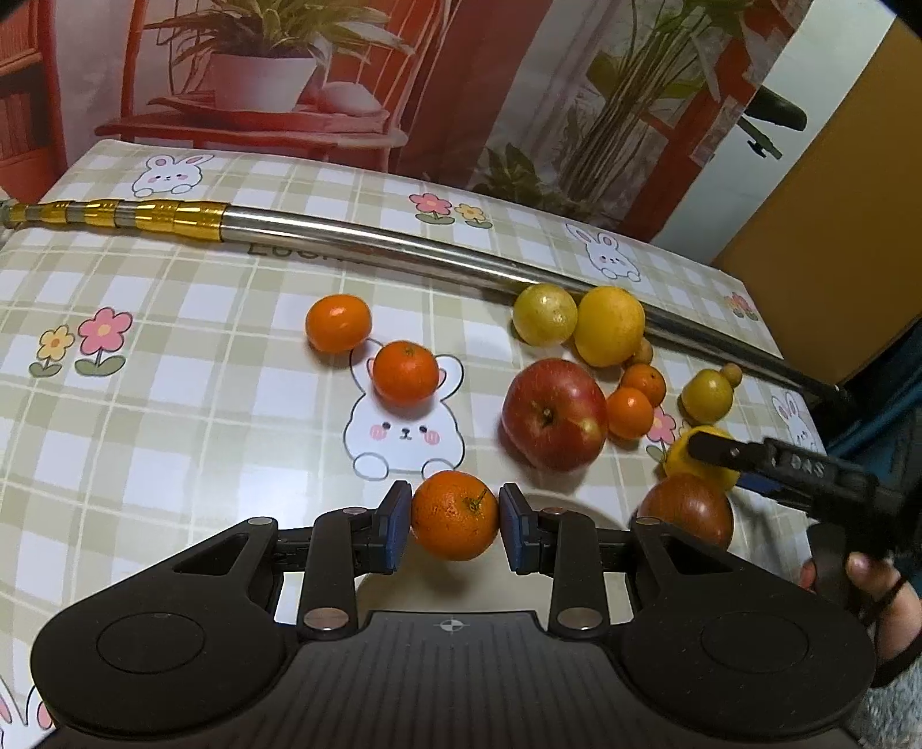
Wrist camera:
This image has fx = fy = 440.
Width-wise, the pale lemon at [544, 314] comes in at 4.6 centimeters.
The distance from the larger yellow citrus at [611, 326] to the orange mandarin at [455, 514] is 20.5 centimeters.
Checking the dark reddish fruit at [686, 510] against the pale lemon at [544, 314], the one with less depth is the dark reddish fruit.
Checking the orange mandarin at [455, 514] against the larger yellow citrus at [611, 326], the farther from the camera turns out to be the larger yellow citrus.
The direct distance between the red apple at [555, 413] and the checked counter at [173, 404] works out to 20.6 centimeters.
The vector from the long steel rod at [403, 254] to the dark reddish fruit at [686, 510] has a length of 24.4 centimeters.
